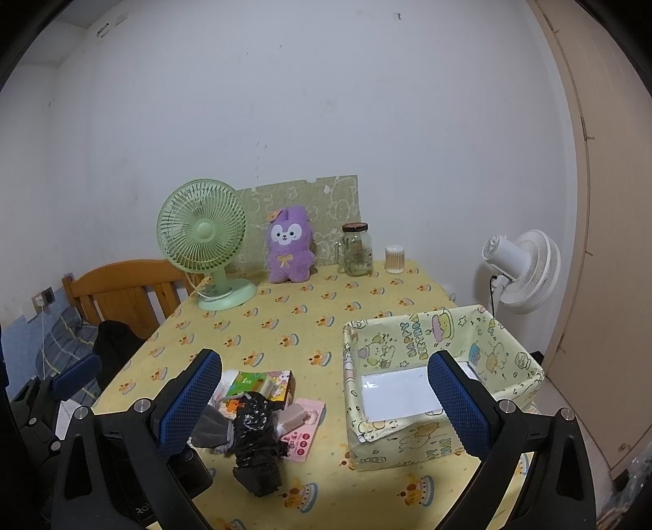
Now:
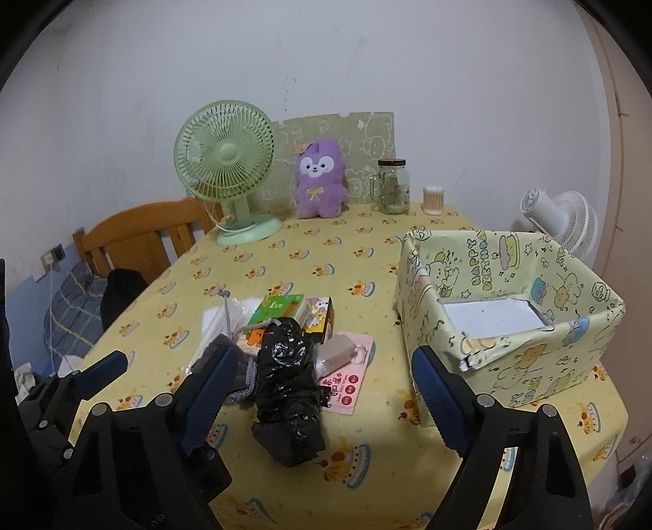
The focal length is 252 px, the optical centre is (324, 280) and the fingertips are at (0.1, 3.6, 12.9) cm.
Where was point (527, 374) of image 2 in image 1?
[431, 438]
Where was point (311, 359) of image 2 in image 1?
[272, 424]
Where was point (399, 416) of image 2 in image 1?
[340, 463]
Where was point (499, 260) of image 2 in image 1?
[432, 335]
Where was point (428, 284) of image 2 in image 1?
[349, 377]
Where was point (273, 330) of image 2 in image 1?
[244, 402]
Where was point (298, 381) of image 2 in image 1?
[262, 440]
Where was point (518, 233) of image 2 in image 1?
[452, 309]
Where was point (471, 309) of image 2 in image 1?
[411, 375]
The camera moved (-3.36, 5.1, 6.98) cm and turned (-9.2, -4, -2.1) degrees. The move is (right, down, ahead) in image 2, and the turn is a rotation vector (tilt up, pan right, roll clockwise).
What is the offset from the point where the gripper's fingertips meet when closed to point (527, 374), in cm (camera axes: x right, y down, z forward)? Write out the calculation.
In image 1: (431, 438)
Lens distortion: too large to triangulate
Estimated depth: about 11.9 cm
Right of the camera: about 13.7 cm
Down from the camera: about 6.3 cm
Offset = (right, down, depth) - fingertips = (13.7, 6.3, 11.9) - (0.1, 3.6, 12.9) = (13.6, 2.7, -1.0) cm
Between the fingers? no
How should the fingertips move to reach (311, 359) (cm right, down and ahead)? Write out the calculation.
In image 1: (272, 424)
Lens distortion: too large to triangulate
Estimated depth: about 18.3 cm
Right of the camera: about -0.9 cm
Down from the camera: about 5.9 cm
Offset = (right, down, depth) - fingertips = (-0.9, 5.9, 18.3) - (0.1, 3.6, 12.9) = (-1.0, 2.3, 5.4) cm
Between the fingers? no
